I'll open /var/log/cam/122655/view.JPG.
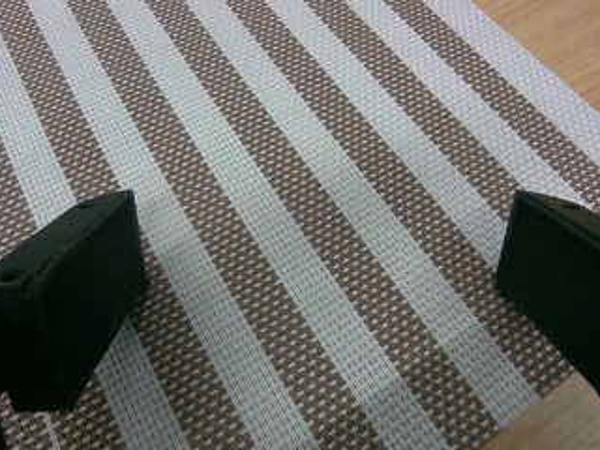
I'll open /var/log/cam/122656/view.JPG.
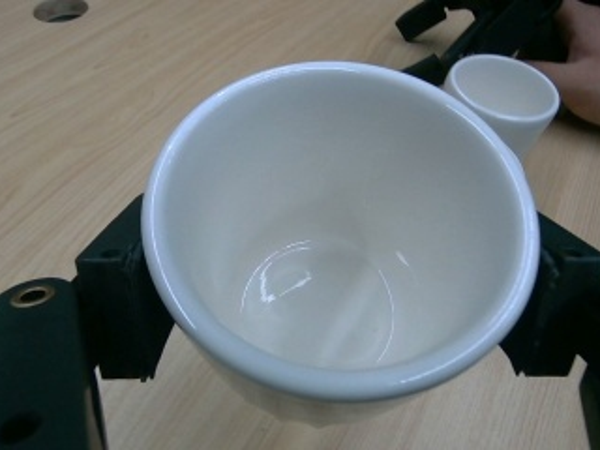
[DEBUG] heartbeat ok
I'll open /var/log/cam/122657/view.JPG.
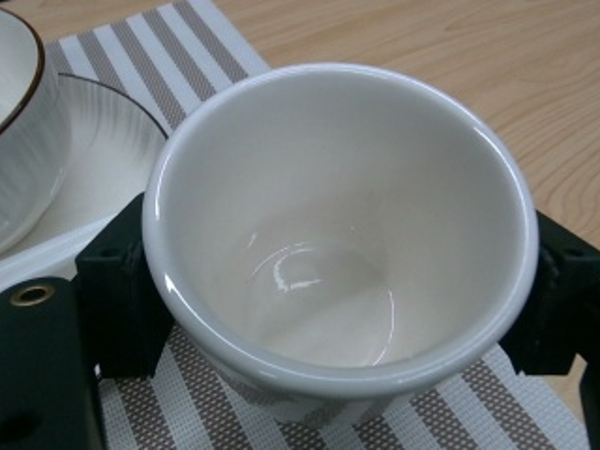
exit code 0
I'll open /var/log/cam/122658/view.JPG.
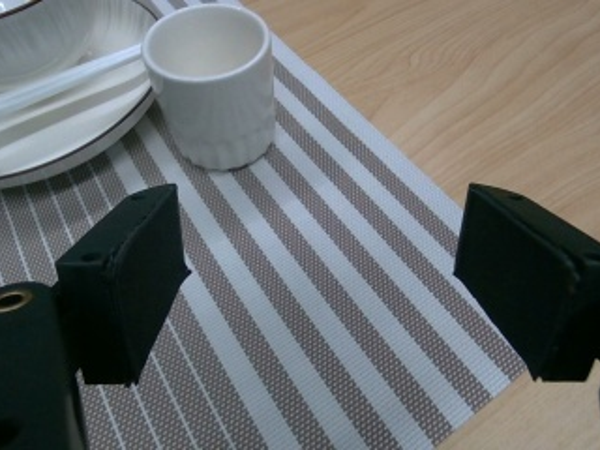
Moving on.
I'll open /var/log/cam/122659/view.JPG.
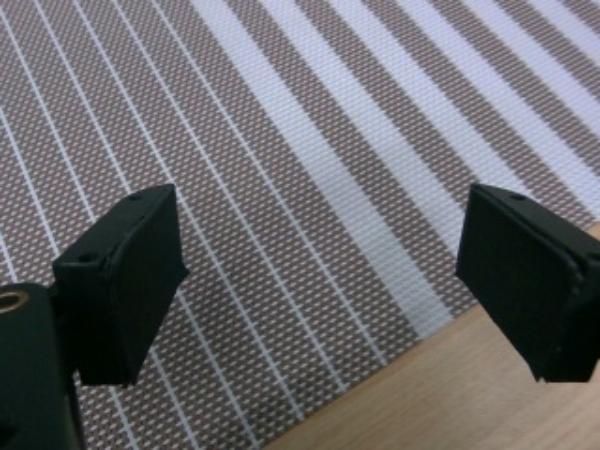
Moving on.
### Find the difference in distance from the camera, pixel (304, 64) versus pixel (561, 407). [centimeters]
about 3.7 cm

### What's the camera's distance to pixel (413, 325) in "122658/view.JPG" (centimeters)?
about 19.3 cm

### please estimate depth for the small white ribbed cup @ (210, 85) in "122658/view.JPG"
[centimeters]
about 18.5 cm

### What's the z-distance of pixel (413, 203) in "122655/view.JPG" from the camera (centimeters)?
about 10.6 cm

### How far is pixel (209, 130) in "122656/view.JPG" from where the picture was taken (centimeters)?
about 9.4 cm

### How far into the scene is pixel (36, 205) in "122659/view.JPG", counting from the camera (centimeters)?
about 12.3 cm

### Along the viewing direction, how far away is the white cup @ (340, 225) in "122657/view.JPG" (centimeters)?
about 12.8 cm

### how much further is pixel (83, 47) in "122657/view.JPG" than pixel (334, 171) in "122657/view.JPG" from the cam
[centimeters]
about 14.9 cm

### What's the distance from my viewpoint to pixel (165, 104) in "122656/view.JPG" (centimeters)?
about 31.4 cm

